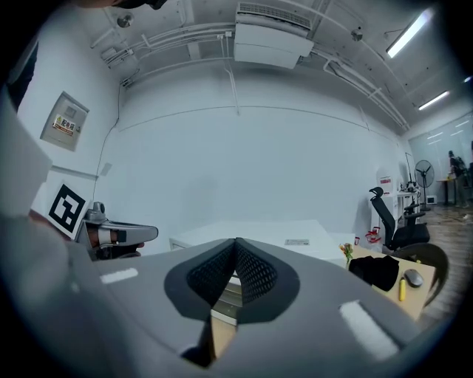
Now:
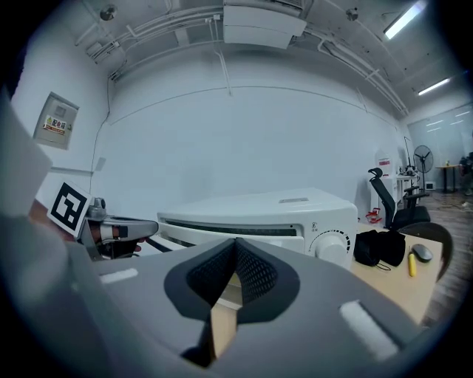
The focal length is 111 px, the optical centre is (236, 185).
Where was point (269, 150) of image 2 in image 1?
[273, 170]
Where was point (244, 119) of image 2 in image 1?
[250, 139]
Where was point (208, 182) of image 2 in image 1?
[213, 199]
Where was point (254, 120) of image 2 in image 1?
[260, 140]
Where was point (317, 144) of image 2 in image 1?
[320, 165]
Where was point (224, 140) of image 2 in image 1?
[230, 159]
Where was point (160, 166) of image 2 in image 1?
[166, 179]
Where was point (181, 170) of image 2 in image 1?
[187, 185]
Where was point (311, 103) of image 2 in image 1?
[315, 124]
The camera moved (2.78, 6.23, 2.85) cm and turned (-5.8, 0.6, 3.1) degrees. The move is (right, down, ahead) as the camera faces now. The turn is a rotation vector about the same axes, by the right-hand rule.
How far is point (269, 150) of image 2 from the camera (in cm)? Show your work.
In image 1: (273, 170)
Lens distortion: small
With the camera's turn undone = (273, 170) rotated by (5.8, -0.6, -3.1) degrees = (271, 156)
Disparity in y = 156 − 150 = 6 px, too small to triangulate
Depth by eye ≈ 99.0 cm
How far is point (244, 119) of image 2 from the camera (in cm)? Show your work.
In image 1: (250, 139)
Lens distortion: too large to triangulate
Depth by eye ≈ 98.2 cm
